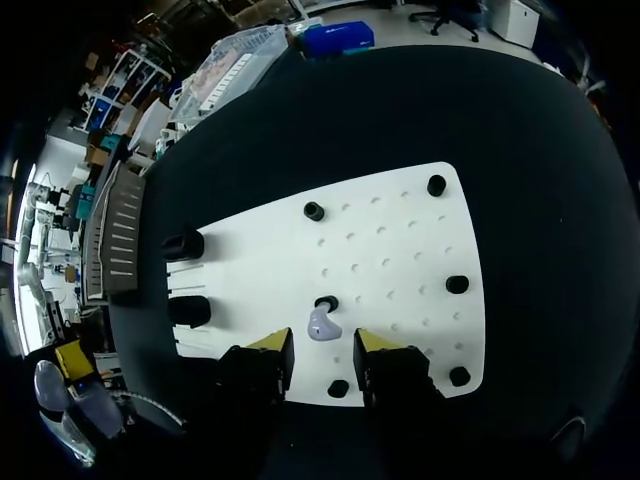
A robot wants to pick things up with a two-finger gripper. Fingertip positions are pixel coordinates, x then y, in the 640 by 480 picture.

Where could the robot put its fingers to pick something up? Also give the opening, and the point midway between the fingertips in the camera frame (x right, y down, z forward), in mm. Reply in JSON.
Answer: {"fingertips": [[194, 283], [197, 333]], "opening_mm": 49, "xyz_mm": [-122, 55, 168]}

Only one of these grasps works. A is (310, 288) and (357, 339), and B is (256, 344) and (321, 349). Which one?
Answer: A

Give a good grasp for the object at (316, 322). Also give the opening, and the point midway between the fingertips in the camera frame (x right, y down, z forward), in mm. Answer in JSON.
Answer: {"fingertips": [[309, 272], [350, 357]], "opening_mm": 59, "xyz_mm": [3, 39, 124]}

